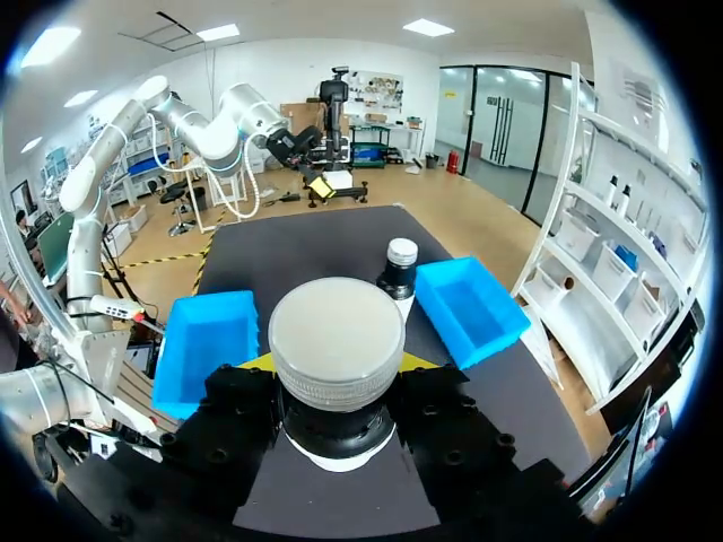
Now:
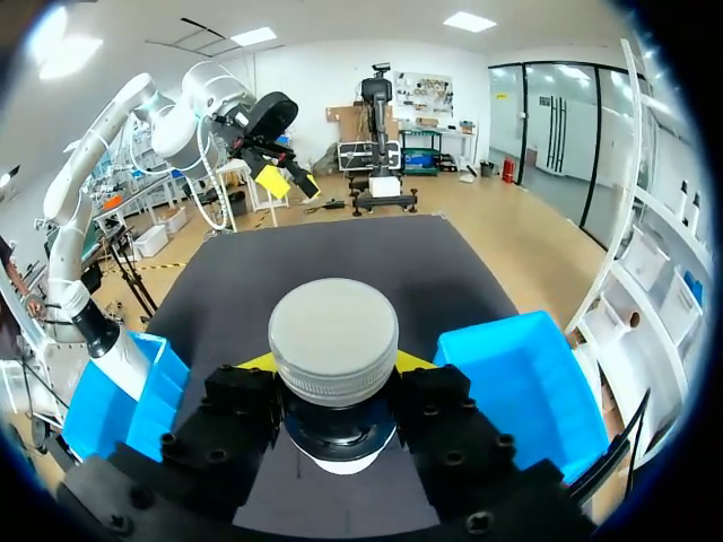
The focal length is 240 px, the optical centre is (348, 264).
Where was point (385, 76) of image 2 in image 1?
[343, 78]
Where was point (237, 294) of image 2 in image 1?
[271, 264]
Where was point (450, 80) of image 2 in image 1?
[401, 79]
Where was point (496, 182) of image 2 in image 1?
[441, 173]
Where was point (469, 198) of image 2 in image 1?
[416, 188]
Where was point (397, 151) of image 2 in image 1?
[346, 146]
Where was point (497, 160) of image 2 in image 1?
[442, 153]
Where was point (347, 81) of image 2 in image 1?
[302, 78]
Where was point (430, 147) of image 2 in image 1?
[378, 141]
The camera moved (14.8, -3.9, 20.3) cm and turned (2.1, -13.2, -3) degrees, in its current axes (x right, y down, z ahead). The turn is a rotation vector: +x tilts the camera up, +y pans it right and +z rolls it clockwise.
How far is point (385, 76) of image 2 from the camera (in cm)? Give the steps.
Same point in image 1: (343, 78)
Lens distortion: too large to triangulate
Depth ~ 309.5 cm
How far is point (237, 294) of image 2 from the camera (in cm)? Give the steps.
Same point in image 1: (271, 264)
Lens distortion: too large to triangulate
Depth ~ 41.1 cm
